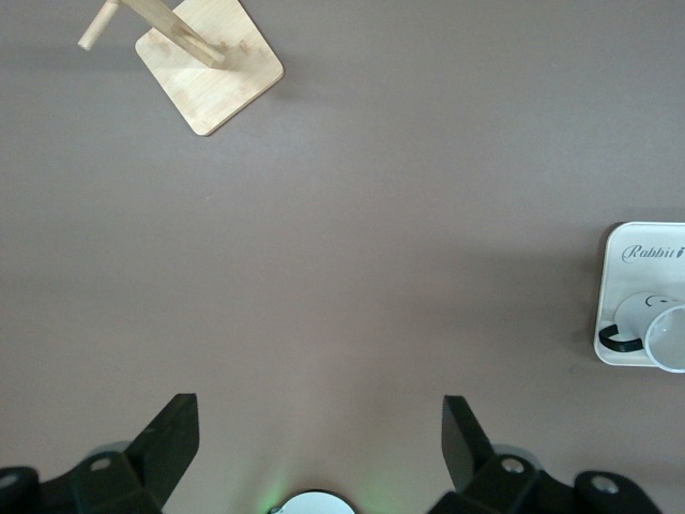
In this photo, of the spot at [253, 488] and the spot at [638, 66], the more distant one is the spot at [253, 488].
Between the spot at [434, 172] and the spot at [480, 296], the distance is 0.200 metres.
The distance from the camera to the spot at [44, 379] comes out to 0.702 metres.
In the real scene, the spot at [72, 487] and the spot at [396, 237] are separated by 0.554 metres, point to point.
Ranking the spot at [72, 487] and the spot at [480, 296] by depth, the farther comes out as the spot at [480, 296].
